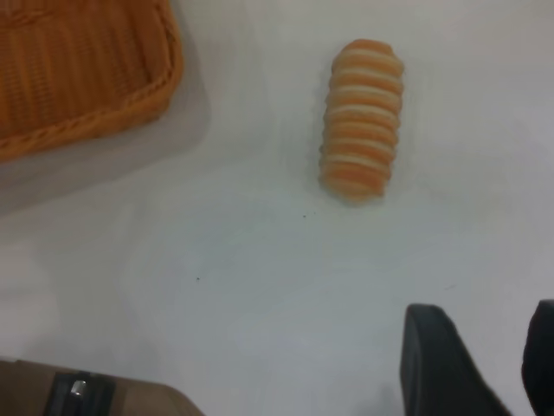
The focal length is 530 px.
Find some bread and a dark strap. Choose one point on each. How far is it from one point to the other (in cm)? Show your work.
Bread: at (362, 120), depth ≈ 42.8 cm
Dark strap: at (86, 392), depth ≈ 41.7 cm
Difference across the image ≈ 30.8 cm
Depth difference = 42.8 − 41.7 = 1.1 cm
Distance = √(difference across the image² + depth difference²) = √(30.8² + 1.1²) = 30.8 cm
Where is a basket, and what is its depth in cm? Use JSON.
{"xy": [78, 68], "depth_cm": 49.8}
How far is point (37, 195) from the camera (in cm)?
48.0
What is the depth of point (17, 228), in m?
0.47
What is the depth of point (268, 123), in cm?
48.3
